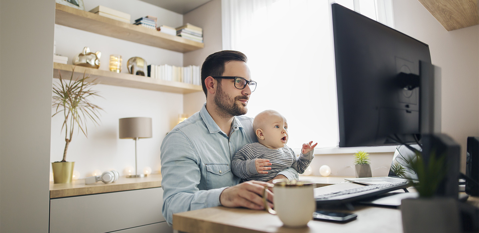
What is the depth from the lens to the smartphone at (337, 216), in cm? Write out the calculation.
Edge pixels: (312, 214), (355, 218)
Real span across the view ≈ 9.1 cm
Apparent span = √((355 - 312)² + (218 - 214)²) = 43 px
Focal length ≈ 280 px
Depth = focal length × real span / apparent span = 280 × 9.1 / 43 = 59.3 cm
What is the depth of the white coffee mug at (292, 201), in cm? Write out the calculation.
Edge pixels: (264, 202), (315, 203)
Real span across the view ≈ 9.7 cm
Apparent span = √((315 - 264)² + (203 - 202)²) = 51 px
Depth = focal length × real span / apparent span = 280 × 9.7 / 51 = 53.3 cm
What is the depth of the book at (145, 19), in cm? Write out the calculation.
Edge pixels: (134, 20), (155, 20)
Real span across the view ≈ 22.6 cm
Apparent span = 155 - 134 = 21 px
Depth = focal length × real span / apparent span = 280 × 22.6 / 21 = 301.3 cm
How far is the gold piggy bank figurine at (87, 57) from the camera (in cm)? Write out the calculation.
Edge pixels: (73, 58), (100, 62)
Real span across the view ≈ 26.0 cm
Apparent span = √((100 - 73)² + (62 - 58)²) = 27 px
Depth = focal length × real span / apparent span = 280 × 26.0 / 27 = 269.6 cm
